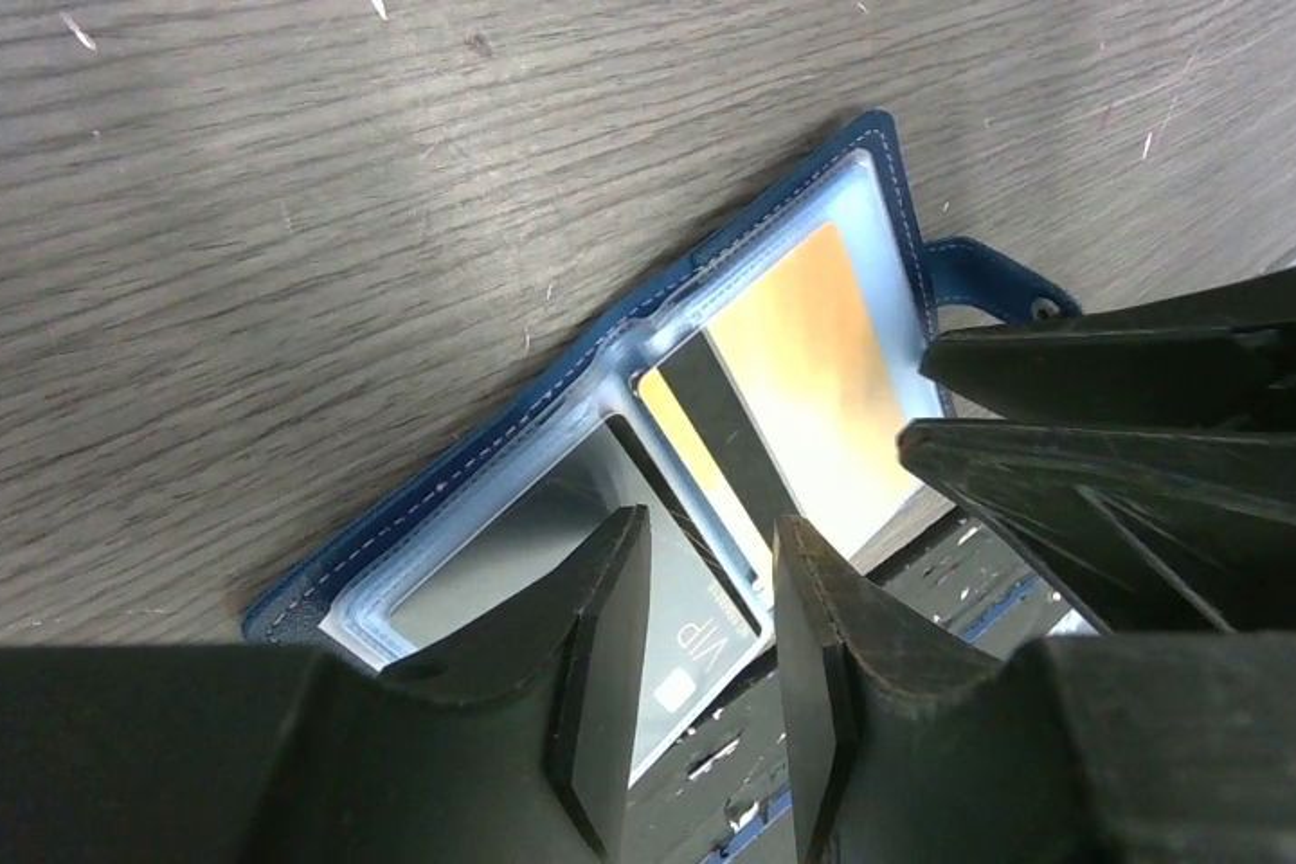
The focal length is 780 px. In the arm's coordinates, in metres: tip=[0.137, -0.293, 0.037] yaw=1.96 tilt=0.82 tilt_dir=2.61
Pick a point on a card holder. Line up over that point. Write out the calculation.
Card holder: pixel (740, 386)
Spot straight below the gripper: (652, 497)
Gap right in the picture ≈ 0.020 m
Gap up in the picture ≈ 0.021 m
Picture right, in the arm's axes = (cos(yaw), sin(yaw)) = (cos(1.96), sin(1.96)) = (-0.379, 0.925)
Picture up, in the arm's axes = (-sin(yaw), cos(yaw)) = (-0.925, -0.379)
Move = gap right × picture right + gap up × picture up = 0.020 × (-0.379, 0.925) + 0.021 × (-0.925, -0.379) = (-0.027, 0.011) m
Goal = tip + move = (0.137, -0.293) + (-0.027, 0.011) = (0.110, -0.282) m
Distance to move = √((-0.027)² + 0.011²) = 0.029 m
Lined up to begin with (within 0.02 m)? 0.029 ≥ 0.02, so no
